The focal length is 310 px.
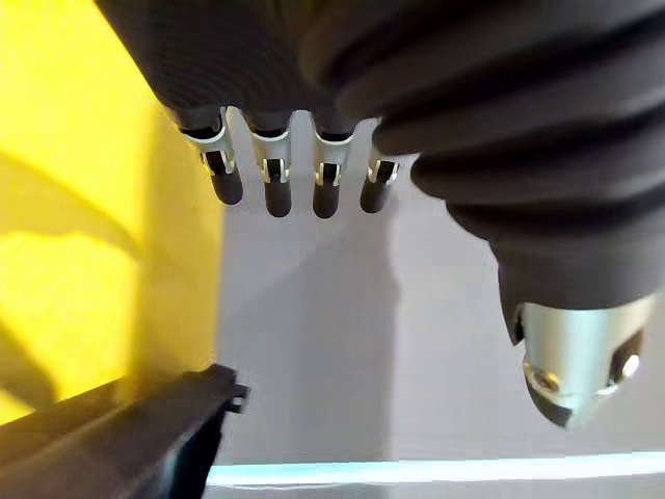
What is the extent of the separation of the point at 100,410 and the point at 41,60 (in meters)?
0.167

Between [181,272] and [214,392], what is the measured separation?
0.103 metres

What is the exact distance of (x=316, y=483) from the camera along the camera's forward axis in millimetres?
487

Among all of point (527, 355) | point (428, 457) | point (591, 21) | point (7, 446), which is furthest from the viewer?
point (428, 457)

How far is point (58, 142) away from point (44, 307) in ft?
0.263

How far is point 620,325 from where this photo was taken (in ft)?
0.294

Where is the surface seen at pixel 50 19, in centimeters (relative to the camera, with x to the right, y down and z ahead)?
(-14.0, -11.7, 14.9)

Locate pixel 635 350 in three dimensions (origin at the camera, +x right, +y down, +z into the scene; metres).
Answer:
(0.096, 0.029, 0.100)

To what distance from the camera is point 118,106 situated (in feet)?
0.556

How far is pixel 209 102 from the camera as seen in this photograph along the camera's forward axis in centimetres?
9.3

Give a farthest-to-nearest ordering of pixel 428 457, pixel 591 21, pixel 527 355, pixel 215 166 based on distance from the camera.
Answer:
pixel 428 457
pixel 215 166
pixel 527 355
pixel 591 21

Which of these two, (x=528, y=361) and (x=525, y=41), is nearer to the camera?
(x=525, y=41)

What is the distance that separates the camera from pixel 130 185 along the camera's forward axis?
0.558 feet

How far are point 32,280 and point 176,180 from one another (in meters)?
0.084

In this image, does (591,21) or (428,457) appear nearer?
(591,21)

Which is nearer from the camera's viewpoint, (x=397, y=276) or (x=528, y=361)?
(x=528, y=361)

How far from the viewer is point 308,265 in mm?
538

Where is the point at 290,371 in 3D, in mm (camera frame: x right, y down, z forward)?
(-80, 183, 515)

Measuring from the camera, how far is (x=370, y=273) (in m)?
0.537

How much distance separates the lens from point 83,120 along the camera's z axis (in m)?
0.162

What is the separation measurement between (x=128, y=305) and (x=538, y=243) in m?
0.180

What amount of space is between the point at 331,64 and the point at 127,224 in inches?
6.19

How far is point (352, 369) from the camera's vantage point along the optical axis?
513 millimetres
